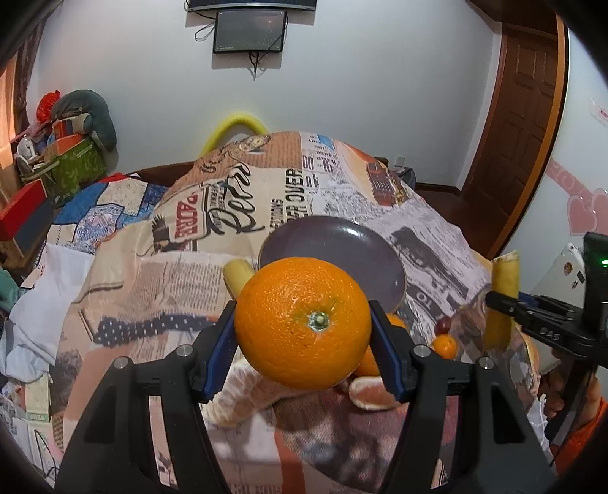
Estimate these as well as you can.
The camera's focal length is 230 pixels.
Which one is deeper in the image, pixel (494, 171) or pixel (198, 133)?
Pixel (494, 171)
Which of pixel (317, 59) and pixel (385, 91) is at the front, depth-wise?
Pixel (317, 59)
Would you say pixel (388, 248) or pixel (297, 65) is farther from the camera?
Pixel (297, 65)
